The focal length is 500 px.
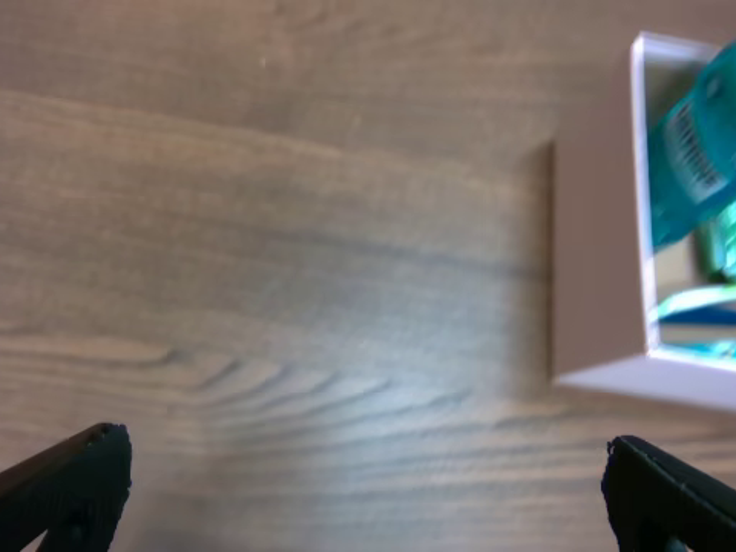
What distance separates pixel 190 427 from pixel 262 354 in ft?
0.19

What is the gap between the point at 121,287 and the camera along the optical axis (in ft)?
1.02

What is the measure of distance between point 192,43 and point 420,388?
1.002 ft

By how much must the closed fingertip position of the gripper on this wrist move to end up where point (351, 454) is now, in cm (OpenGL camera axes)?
(-0.8, -7.2, -20.1)

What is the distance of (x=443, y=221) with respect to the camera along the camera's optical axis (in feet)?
1.15

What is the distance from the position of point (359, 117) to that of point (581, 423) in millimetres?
262

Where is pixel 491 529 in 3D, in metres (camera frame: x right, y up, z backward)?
(0.072, -0.149, -0.291)

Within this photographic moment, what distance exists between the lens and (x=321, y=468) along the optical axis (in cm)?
29.1

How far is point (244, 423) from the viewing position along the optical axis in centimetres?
29.4

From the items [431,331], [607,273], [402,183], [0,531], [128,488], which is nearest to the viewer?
[0,531]

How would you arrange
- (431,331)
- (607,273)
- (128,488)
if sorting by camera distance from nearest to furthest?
1. (128,488)
2. (607,273)
3. (431,331)

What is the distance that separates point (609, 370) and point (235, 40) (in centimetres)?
34.8

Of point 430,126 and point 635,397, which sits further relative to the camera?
point 430,126

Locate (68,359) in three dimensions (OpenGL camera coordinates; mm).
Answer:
(-179, -50, -294)

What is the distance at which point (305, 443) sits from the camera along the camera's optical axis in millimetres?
295

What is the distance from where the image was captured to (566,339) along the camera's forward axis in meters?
0.32

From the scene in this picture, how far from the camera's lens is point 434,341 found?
0.32 metres

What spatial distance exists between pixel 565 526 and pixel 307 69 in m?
0.36

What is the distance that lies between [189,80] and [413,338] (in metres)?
0.25

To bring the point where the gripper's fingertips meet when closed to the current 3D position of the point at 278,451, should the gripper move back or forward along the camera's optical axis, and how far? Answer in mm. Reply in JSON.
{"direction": "forward", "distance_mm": 196}

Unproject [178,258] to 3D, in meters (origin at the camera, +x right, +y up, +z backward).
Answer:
(-0.123, 0.011, -0.322)

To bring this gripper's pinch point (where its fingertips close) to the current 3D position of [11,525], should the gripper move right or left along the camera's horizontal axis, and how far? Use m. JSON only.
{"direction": "left", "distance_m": 0.046}

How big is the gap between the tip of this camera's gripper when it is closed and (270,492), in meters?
0.22

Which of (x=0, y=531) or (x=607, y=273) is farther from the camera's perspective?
(x=607, y=273)

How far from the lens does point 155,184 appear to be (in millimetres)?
337

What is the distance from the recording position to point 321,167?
0.35 metres

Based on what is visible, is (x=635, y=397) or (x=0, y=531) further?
(x=635, y=397)
